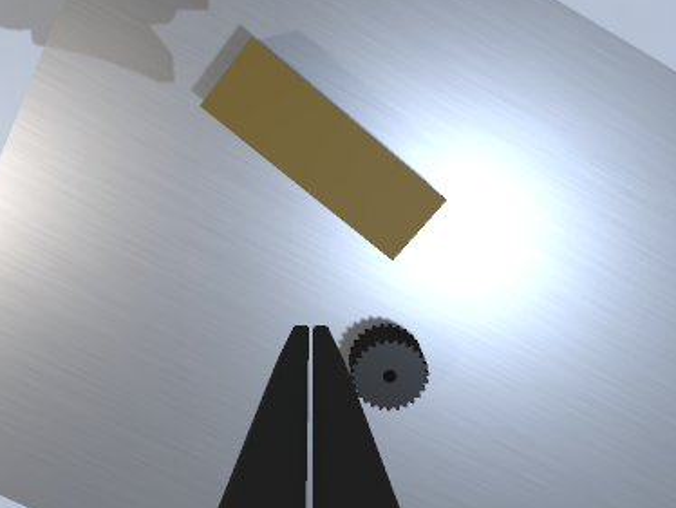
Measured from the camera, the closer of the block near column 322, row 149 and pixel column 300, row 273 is the block near column 322, row 149.
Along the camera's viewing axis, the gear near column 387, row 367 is 318 mm out.
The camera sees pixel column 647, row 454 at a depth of 368 mm.
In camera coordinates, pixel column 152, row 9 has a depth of 278 mm.
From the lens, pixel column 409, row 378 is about 321 mm away.
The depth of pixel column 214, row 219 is 313 mm.
